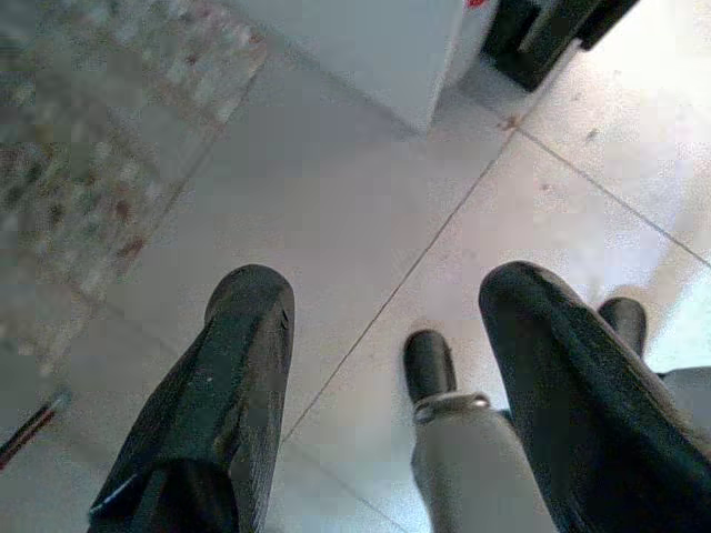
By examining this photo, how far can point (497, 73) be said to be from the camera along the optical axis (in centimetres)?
61.7

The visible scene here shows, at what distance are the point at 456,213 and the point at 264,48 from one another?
0.362 m

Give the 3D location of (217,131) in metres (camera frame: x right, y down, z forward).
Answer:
(-0.208, -0.197, 0.663)

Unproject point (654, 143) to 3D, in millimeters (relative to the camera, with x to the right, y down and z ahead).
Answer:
(399, -164, 607)

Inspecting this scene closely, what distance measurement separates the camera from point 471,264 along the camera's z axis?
633 mm

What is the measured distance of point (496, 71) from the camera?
2.025 feet

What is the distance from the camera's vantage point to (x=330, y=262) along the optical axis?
0.651 metres

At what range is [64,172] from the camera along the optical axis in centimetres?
68.5

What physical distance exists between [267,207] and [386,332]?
9.82 inches

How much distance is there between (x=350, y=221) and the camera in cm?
64.5

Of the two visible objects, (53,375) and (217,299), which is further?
(53,375)

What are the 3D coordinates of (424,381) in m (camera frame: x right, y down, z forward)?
(0.088, 0.154, 0.603)

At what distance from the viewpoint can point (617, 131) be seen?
0.610 meters

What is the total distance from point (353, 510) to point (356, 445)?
9.6 cm

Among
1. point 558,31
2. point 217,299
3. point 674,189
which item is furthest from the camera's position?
point 674,189

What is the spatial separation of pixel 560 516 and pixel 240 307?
0.219 feet

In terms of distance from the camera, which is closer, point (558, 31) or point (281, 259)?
point (558, 31)

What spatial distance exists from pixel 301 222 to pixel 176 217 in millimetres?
191

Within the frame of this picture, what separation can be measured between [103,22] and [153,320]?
44.6 cm

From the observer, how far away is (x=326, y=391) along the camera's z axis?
658mm

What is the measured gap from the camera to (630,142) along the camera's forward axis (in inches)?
23.98

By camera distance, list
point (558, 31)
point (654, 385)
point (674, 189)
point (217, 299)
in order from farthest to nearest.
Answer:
point (674, 189), point (558, 31), point (217, 299), point (654, 385)

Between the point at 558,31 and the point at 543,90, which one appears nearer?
the point at 558,31
